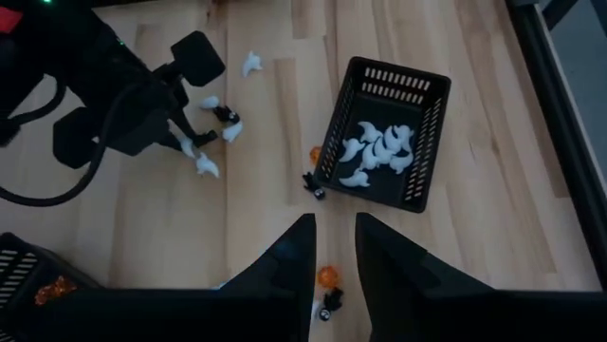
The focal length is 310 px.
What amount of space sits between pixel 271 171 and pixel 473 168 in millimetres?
235

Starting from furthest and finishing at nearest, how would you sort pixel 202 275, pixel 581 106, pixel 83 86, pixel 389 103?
pixel 581 106
pixel 389 103
pixel 202 275
pixel 83 86

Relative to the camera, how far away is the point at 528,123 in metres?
0.37

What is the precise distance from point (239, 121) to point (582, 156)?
394 millimetres

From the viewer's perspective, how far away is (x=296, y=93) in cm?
40.2

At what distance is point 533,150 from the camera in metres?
0.36

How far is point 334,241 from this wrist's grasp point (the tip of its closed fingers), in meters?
0.24

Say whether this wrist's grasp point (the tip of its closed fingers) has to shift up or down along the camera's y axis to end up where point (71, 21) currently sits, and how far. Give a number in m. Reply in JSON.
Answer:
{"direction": "up", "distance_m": 0.132}

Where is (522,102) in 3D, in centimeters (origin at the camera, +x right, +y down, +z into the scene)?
(26.7, -8.5, 37.8)

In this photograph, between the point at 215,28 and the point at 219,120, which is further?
the point at 215,28

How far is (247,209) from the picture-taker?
0.36 meters

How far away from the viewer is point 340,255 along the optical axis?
33.9cm

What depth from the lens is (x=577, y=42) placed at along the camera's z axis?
1409 mm

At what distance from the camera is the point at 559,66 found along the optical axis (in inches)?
14.89

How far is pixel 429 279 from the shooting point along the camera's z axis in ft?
0.20

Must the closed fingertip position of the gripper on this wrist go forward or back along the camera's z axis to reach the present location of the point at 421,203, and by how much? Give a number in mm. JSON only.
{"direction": "forward", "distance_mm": 188}

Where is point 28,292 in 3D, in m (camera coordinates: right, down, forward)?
(-0.306, 0.134, 0.342)

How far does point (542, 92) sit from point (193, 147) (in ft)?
1.41

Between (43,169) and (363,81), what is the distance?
418 mm

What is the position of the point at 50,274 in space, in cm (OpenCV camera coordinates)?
(-28.5, 11.5, 34.5)

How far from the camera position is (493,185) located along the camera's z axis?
35.0cm

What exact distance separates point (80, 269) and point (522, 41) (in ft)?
1.99

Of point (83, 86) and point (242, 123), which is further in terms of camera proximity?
point (242, 123)

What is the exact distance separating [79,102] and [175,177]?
0.19 metres

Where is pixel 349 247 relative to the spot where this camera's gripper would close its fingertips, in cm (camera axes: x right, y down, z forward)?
(3.9, 6.5, 23.2)

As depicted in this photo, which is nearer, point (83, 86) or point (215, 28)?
point (83, 86)

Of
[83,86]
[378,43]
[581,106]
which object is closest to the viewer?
[83,86]
